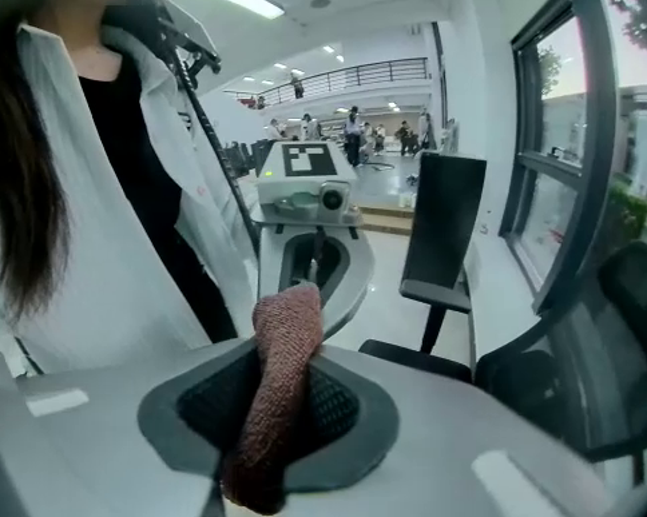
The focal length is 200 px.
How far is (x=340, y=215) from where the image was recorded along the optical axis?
0.181m

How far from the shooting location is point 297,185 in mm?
170

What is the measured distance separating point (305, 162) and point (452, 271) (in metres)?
1.582

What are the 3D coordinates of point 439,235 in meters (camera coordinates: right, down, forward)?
(0.793, -0.142, 1.336)

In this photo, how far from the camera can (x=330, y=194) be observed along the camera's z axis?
0.172 meters

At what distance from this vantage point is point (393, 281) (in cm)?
193.5

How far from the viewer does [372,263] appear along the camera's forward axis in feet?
0.535

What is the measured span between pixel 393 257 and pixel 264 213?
7.221 ft

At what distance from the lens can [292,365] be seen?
3.25 inches

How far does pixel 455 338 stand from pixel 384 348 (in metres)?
1.020

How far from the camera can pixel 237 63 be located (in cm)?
248.5

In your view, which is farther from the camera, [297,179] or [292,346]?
[297,179]

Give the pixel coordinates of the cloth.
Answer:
[281, 385]

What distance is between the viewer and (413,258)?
4.930ft

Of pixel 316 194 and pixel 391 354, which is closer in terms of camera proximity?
pixel 316 194

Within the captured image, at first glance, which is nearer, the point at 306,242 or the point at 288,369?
the point at 288,369

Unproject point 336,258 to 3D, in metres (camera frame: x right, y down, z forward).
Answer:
(0.011, 0.000, 0.170)

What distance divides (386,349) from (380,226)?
2.076 metres
